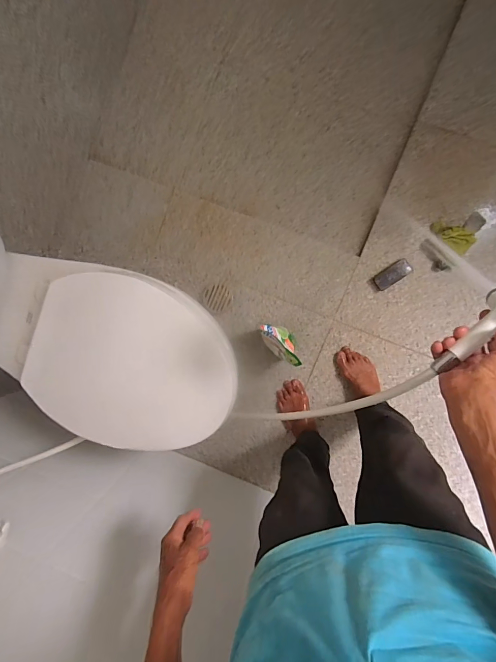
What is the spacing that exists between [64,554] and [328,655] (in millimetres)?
636

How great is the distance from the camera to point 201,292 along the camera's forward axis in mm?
1102

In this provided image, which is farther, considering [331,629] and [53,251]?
[53,251]

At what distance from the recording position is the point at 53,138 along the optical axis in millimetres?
952

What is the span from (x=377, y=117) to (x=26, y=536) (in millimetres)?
1346

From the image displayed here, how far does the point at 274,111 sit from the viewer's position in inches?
42.41

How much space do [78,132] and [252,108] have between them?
526mm

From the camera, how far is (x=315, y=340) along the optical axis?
42.51 inches

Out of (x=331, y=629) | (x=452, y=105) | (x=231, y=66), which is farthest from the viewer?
(x=231, y=66)

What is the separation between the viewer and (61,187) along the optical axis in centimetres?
103.6

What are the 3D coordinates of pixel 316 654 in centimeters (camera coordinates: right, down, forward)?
(6.2, 29.3, 31.8)

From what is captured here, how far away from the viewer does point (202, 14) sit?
104.9 centimetres

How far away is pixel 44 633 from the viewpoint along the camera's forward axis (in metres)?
0.671

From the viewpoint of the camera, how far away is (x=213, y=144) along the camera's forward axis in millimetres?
1092

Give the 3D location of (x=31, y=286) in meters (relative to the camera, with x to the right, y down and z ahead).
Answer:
(-0.459, -0.094, 0.744)

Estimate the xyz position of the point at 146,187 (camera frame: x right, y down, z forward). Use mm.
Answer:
(-321, -455, 1113)

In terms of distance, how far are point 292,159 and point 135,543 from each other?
44.51 inches

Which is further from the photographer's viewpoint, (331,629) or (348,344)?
(348,344)

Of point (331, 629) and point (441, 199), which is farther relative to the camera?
point (441, 199)

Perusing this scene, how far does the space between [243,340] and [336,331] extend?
0.287 meters

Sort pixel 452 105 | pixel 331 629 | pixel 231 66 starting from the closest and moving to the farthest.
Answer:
pixel 331 629 → pixel 452 105 → pixel 231 66

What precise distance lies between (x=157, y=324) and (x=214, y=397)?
7.49 inches

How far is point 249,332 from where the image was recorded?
1.098 m
